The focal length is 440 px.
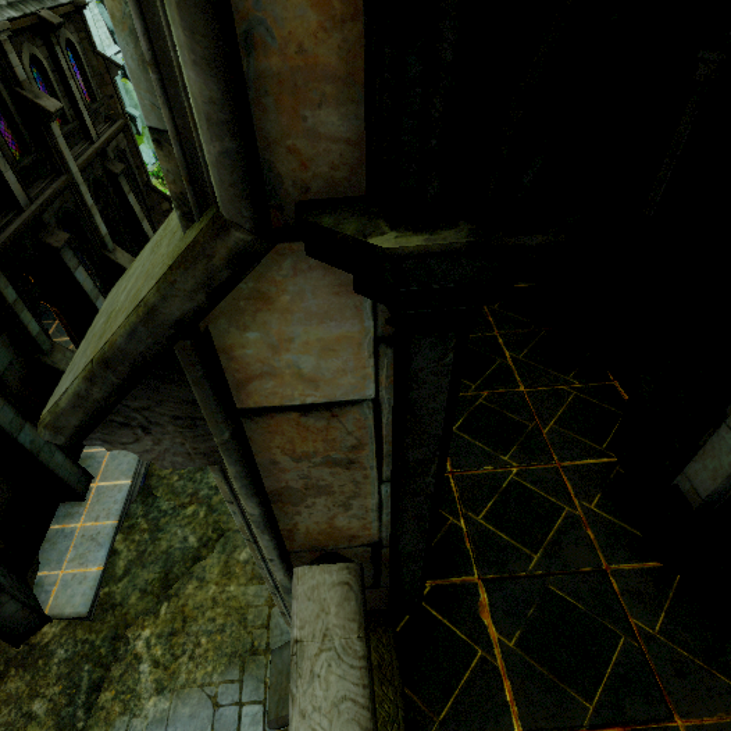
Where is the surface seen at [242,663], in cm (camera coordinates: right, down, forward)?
(-250, 599, 897)

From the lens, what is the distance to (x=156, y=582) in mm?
9971

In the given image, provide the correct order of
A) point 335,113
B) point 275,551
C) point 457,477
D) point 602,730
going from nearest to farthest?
point 335,113
point 275,551
point 602,730
point 457,477

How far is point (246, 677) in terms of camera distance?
347 inches

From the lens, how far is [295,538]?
8.12ft

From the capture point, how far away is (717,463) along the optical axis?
3056 millimetres

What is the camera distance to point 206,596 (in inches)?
388

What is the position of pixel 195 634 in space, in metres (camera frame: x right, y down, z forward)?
(-3.62, 5.67, 9.34)

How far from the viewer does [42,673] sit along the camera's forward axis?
8.71m

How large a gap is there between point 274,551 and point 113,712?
30.6ft

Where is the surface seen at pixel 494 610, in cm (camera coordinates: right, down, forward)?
(96, 184, 344)

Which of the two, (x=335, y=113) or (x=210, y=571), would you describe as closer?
(x=335, y=113)

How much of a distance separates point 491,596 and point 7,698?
10.3m

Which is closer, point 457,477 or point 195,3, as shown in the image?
point 195,3

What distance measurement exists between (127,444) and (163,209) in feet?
67.2

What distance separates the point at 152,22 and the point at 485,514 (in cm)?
399

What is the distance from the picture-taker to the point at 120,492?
37.3 ft

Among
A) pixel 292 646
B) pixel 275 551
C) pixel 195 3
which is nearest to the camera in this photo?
pixel 195 3

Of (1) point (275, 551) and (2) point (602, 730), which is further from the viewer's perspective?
(2) point (602, 730)

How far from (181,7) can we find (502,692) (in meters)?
3.88

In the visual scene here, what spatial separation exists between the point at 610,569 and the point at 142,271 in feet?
13.0

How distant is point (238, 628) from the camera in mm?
9408

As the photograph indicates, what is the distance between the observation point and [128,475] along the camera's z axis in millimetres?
11721
